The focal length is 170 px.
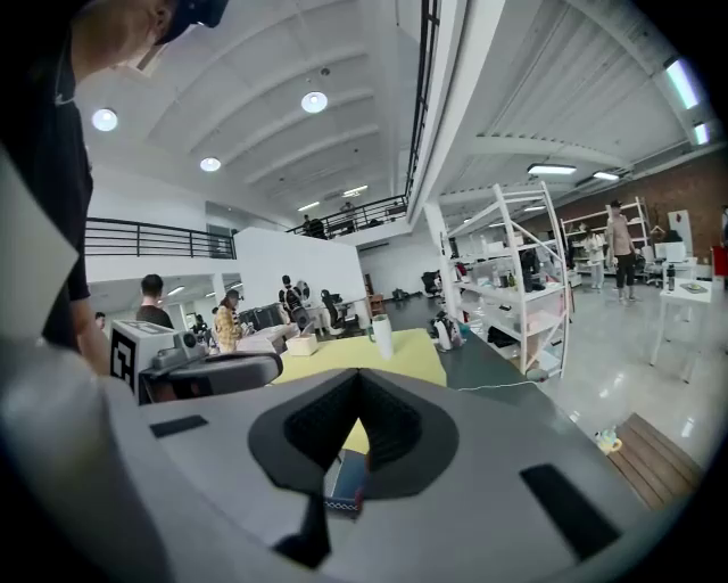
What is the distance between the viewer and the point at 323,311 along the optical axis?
4342mm

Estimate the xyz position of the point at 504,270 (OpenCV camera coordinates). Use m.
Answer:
(1.912, -0.175, 1.877)

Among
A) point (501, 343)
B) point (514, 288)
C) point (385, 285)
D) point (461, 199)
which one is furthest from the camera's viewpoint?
point (385, 285)

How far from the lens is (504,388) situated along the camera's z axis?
1.12 m

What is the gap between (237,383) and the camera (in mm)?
111

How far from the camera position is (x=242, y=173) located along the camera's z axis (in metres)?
5.32

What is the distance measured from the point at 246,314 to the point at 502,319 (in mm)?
5747

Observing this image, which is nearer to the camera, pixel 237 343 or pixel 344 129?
pixel 237 343

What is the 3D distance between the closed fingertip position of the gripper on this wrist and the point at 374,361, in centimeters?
90.0

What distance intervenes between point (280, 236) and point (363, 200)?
19.824 ft

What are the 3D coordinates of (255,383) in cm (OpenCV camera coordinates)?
(-8.9, 8.4, 12.0)

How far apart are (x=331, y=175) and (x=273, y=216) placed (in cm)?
346.4

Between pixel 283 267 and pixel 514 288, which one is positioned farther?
pixel 283 267

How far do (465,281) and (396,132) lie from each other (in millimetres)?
4587

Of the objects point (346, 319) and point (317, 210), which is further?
point (317, 210)

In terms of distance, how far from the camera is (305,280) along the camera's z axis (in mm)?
4649

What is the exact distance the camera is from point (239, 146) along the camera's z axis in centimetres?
405.5

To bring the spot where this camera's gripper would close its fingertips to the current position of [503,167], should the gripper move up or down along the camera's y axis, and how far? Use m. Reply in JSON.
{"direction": "up", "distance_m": 2.273}

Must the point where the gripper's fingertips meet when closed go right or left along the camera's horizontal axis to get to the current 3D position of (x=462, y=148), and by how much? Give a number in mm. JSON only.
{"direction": "right", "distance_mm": 1170}

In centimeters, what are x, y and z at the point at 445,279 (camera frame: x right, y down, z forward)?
(168.1, -8.2, 318.2)

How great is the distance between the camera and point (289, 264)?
185.44 inches

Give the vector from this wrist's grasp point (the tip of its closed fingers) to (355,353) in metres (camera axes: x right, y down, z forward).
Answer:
(-0.025, 0.404, 0.965)

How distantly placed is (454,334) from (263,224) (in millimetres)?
9196

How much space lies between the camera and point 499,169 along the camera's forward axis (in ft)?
7.78

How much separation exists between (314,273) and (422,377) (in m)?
4.26

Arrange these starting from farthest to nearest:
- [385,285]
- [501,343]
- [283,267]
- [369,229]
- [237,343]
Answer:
[385,285], [369,229], [283,267], [237,343], [501,343]

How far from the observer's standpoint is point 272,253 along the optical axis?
4.81 meters
